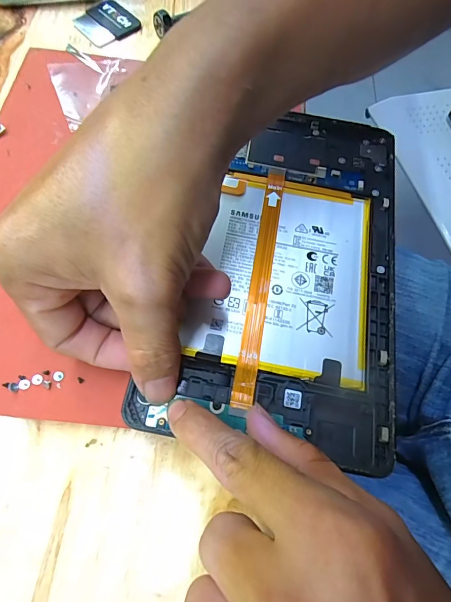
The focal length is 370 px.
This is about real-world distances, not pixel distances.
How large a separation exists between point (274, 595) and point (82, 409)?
0.367ft

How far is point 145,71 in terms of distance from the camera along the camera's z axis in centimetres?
11.9

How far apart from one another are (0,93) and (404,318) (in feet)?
1.30

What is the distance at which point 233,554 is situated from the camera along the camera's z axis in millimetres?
111

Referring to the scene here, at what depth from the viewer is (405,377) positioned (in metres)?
0.38

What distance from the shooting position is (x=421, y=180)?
64.4 centimetres

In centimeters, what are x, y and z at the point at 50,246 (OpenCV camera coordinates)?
(-5.8, -1.8, 12.1)

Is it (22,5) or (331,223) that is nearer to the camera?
(331,223)

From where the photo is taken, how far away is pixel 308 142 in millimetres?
236

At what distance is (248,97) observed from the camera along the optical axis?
0.408 feet

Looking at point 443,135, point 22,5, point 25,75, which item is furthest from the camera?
point 443,135

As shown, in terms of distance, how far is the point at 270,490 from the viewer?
11.2 cm

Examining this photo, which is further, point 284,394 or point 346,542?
point 284,394

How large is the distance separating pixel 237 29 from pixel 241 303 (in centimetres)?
11.4

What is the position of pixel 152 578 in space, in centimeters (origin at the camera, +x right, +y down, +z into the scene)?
(-3.0, 11.6, 15.1)

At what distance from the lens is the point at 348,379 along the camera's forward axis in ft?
0.59

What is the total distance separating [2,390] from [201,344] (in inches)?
3.72

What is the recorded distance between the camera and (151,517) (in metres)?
0.16

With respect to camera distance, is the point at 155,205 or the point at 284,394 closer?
the point at 155,205

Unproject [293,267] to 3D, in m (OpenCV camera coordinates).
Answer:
(0.037, -0.018, 0.202)

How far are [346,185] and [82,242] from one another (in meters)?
0.17

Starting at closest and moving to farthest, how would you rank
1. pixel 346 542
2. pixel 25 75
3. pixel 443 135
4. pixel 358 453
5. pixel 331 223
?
pixel 346 542, pixel 358 453, pixel 331 223, pixel 25 75, pixel 443 135

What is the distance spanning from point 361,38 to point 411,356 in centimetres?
31.1
